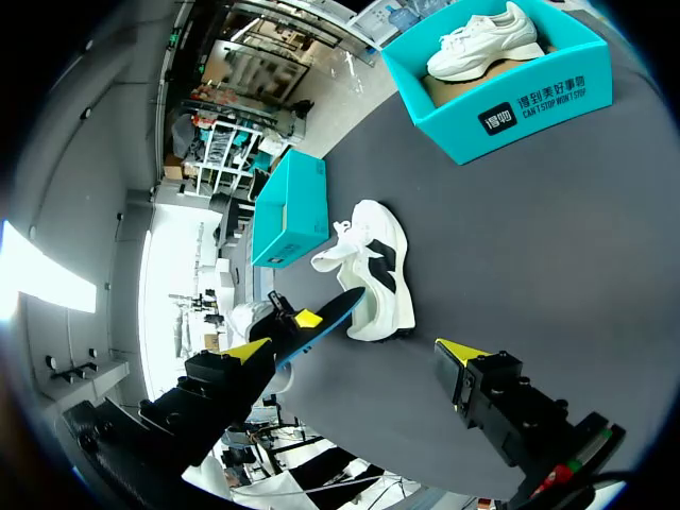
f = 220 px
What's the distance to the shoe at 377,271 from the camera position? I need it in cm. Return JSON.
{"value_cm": 38.7}
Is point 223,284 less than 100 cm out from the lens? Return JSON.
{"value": false}
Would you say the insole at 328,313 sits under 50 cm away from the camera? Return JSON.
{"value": true}
